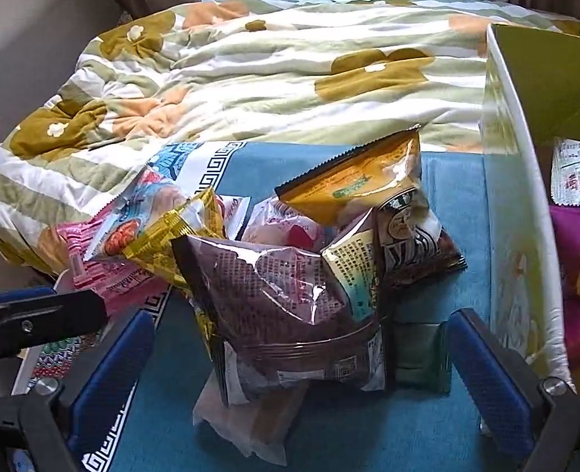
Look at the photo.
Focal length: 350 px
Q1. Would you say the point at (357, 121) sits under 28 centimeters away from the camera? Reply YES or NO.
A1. NO

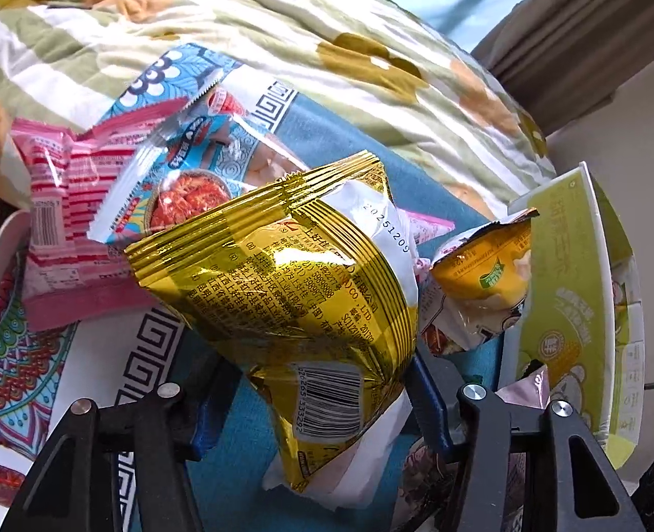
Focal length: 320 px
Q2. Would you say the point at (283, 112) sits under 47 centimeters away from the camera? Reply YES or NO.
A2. YES

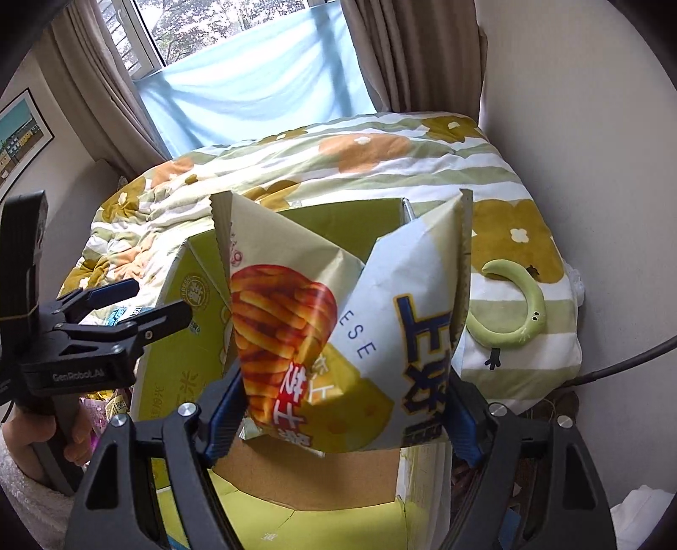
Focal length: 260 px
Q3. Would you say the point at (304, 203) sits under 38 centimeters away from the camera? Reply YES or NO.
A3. NO

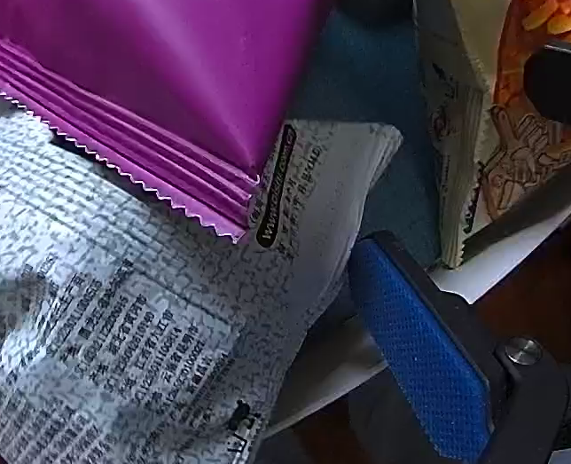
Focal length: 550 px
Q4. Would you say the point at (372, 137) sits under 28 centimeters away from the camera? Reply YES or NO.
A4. YES

